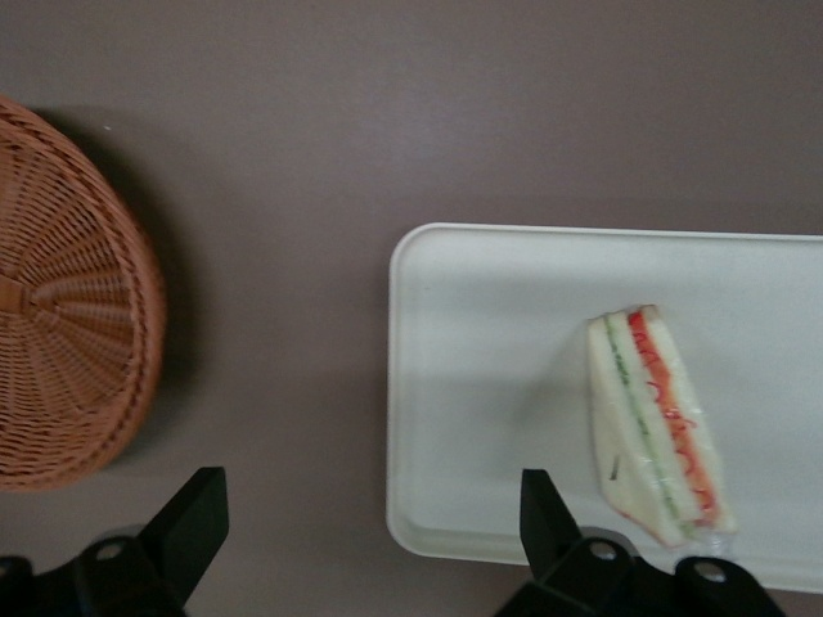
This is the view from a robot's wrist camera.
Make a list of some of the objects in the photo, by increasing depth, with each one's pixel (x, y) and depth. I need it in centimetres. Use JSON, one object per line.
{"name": "wrapped sandwich", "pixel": [659, 463], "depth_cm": 28.9}
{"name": "white tray", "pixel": [488, 366], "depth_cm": 36.8}
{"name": "brown wicker basket", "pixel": [82, 304], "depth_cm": 37.8}

